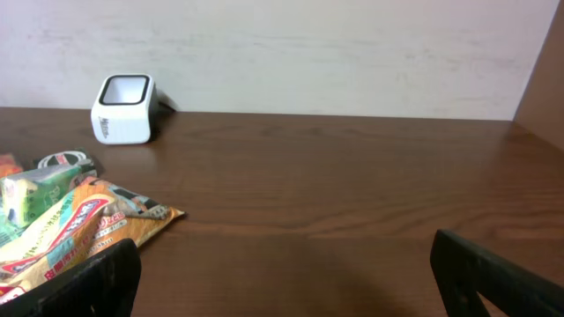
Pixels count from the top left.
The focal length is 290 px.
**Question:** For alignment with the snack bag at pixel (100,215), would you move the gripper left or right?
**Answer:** left

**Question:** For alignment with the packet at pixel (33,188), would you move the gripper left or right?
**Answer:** left

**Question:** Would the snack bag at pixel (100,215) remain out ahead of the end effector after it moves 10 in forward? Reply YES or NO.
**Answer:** NO

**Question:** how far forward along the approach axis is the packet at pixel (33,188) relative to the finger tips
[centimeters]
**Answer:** 17.3

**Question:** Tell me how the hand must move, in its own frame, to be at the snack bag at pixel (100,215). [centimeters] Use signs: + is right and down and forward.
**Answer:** (-17.6, 9.6, 15.7)

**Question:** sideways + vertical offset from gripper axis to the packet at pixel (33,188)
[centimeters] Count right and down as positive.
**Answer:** (-24.9, 7.6)

